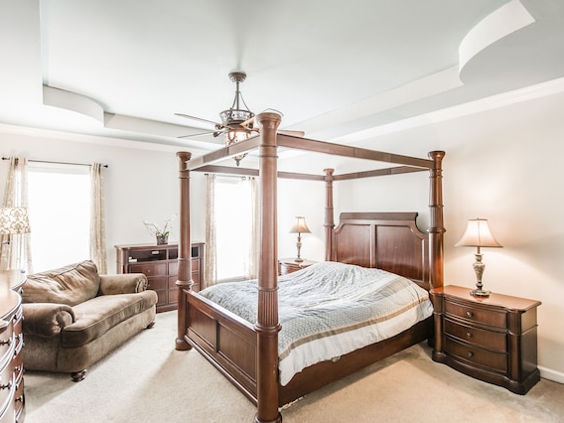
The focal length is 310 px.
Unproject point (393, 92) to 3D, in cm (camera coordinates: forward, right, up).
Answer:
(340, 120, 127)

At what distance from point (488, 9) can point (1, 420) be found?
3595 mm

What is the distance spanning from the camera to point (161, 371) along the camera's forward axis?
2.89 meters

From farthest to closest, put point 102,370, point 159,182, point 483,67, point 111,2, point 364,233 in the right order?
point 159,182 → point 364,233 → point 102,370 → point 483,67 → point 111,2

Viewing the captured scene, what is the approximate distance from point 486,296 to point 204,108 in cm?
369

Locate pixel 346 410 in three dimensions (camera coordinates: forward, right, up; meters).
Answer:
(2.36, 0.48, -1.49)

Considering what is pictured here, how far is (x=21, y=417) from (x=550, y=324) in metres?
4.16

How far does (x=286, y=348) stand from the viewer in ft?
7.25

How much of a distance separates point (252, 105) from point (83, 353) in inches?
123

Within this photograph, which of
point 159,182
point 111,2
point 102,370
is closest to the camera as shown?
point 111,2

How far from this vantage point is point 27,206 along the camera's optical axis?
4.11 metres

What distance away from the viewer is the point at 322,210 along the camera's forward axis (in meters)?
5.17

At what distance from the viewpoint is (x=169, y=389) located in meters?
2.60

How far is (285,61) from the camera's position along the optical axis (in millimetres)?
2779

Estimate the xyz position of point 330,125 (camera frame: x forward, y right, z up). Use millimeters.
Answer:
(4262, 648, 1160)

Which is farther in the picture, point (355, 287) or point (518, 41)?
point (355, 287)

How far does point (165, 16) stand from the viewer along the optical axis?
2141 mm

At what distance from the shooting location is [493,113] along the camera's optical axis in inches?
126

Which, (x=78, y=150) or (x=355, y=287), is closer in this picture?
(x=355, y=287)

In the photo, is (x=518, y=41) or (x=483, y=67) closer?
(x=518, y=41)

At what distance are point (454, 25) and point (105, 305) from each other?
3.99 m

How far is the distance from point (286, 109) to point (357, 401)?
3244 mm

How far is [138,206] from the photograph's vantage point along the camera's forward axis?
5.01 m
